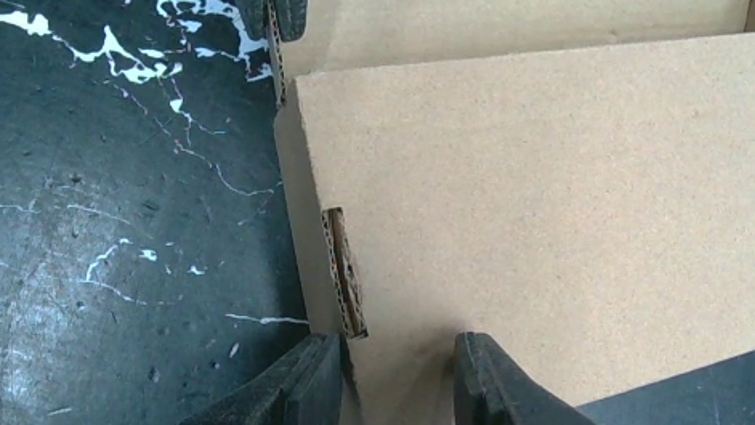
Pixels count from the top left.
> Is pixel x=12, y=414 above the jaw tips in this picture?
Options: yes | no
no
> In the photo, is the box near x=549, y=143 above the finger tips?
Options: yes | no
yes
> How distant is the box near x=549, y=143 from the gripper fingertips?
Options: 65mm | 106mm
65mm
